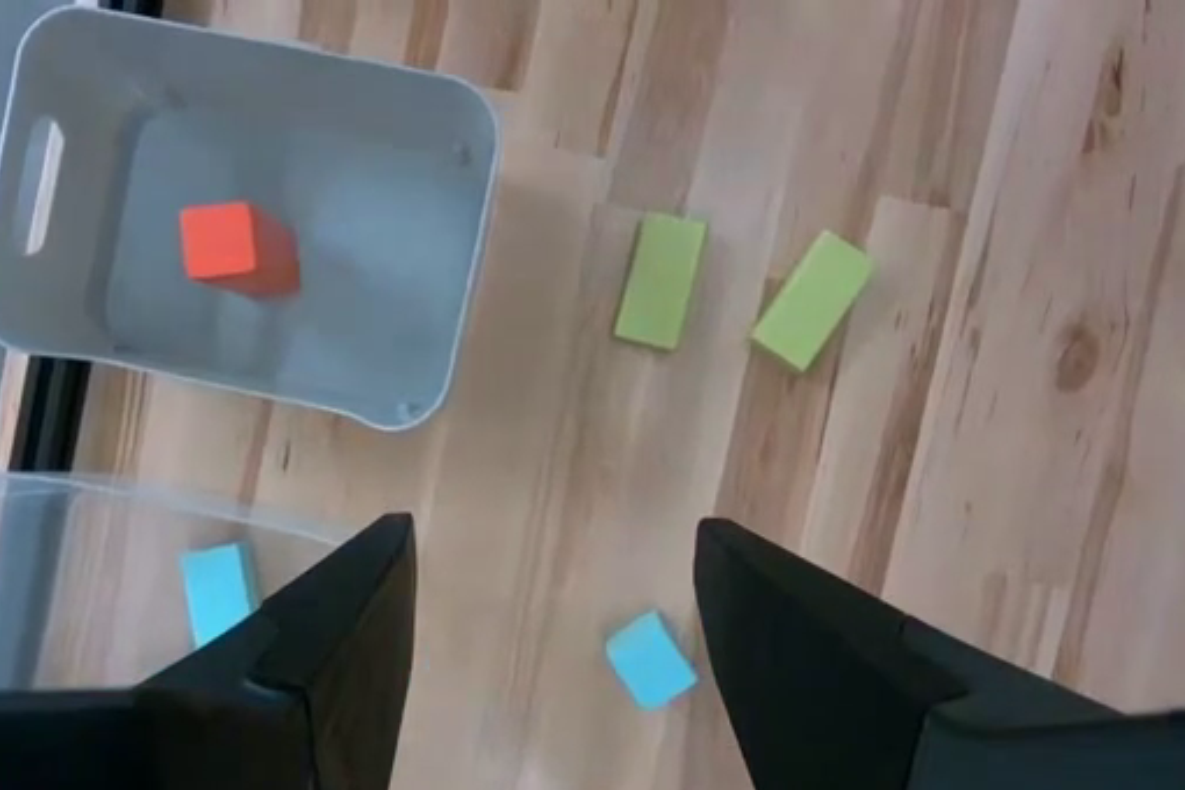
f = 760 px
- A curtain drawn across the picture starting from the right side would cover which first, the light blue block near (217, 591) or the small light blue cube near (647, 658)?
A) the small light blue cube
B) the light blue block
- A
- When shrinking the frame from the right edge only, which survives the crop longest, the light blue block near (217, 591) or the small light blue cube near (647, 658)?
A) the small light blue cube
B) the light blue block
- B
- Which side edge of the image, right or left, would the small red-orange cube near (238, 240) reach first if pushed sideways along the shortest route out?
A) left
B) right
- A
